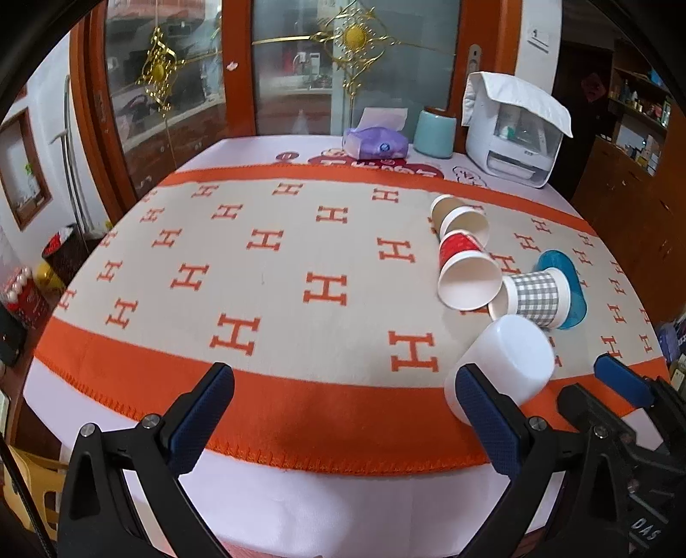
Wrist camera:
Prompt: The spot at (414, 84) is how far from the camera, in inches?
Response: The camera is 22.9 in from the spot at (414, 84).

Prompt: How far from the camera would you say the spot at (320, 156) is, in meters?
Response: About 0.557 m from the camera.

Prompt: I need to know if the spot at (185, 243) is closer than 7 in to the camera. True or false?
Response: false

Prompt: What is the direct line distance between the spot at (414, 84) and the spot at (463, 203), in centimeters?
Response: Around 55.6 cm.

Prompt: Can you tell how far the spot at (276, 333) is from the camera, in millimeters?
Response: Depth: 246 mm.

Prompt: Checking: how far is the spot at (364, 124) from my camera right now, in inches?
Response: 19.8 in.

